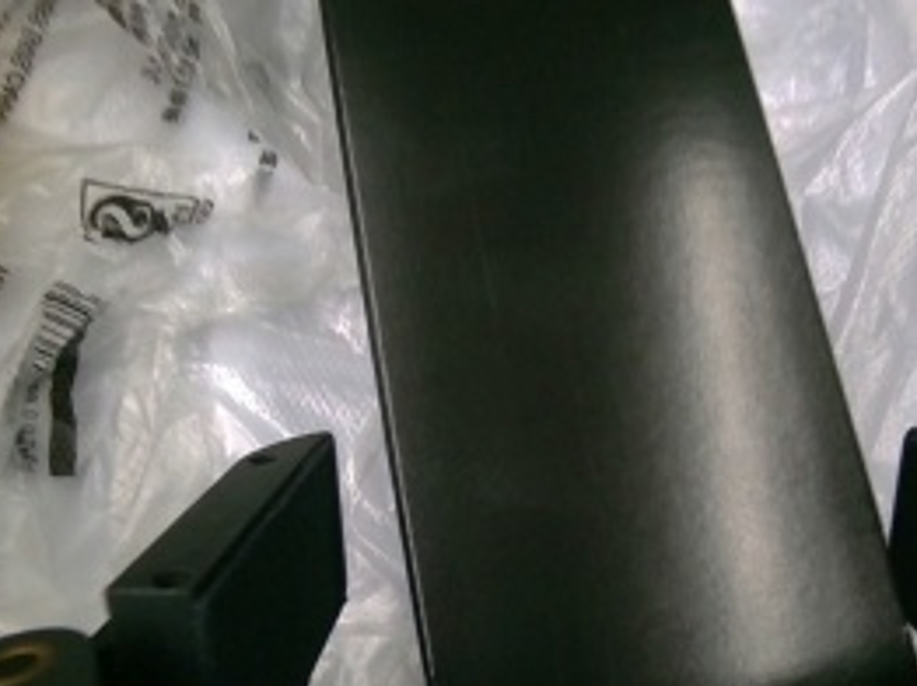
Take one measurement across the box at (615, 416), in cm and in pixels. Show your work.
Physical span ≈ 4.5 cm
Endpoints: (388, 454), (837, 380)
Apparent span = √((837 − 388)² + (454 − 380)²) = 455 px
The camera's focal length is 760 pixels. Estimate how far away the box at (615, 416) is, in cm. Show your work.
Depth = focal length × physical span ÷ apparent span = 760 × 4.5 ÷ 455 = 7.5 cm
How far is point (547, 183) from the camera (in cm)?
8.0
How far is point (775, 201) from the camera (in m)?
0.08
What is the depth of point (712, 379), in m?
0.08
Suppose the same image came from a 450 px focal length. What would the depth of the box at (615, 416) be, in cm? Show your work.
Depth = focal length × physical span ÷ apparent span = 450 × 4.5 ÷ 455 = 4.5 cm
